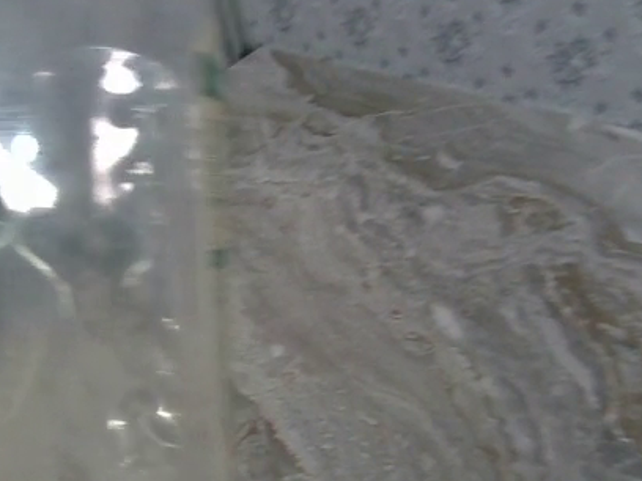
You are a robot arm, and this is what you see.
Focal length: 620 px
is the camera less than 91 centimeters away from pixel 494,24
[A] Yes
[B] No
A

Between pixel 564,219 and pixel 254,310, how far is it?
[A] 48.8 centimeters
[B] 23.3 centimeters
B

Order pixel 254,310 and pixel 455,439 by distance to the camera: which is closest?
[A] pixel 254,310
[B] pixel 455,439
B

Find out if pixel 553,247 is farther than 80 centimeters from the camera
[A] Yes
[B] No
B

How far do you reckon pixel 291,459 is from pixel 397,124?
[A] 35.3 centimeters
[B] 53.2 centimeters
A

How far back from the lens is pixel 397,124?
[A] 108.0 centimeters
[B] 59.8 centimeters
B

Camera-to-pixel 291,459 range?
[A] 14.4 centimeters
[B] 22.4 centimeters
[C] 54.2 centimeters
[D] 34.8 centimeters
D

